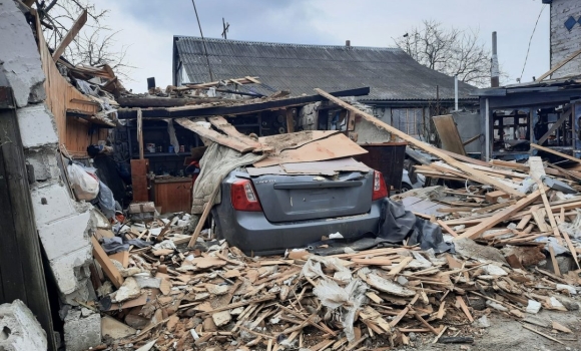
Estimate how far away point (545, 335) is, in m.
3.285
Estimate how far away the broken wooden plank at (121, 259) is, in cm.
419.9
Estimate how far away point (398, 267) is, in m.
3.763
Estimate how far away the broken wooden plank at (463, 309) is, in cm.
351.0
